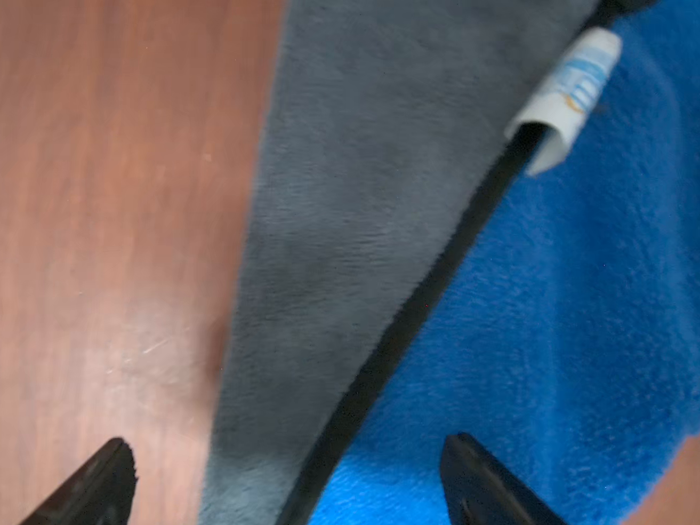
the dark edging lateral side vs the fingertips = Right.
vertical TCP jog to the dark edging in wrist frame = Up: 1.7 cm.
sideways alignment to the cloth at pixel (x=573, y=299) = Right: 8.8 cm.
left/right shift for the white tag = Right: 7.4 cm.
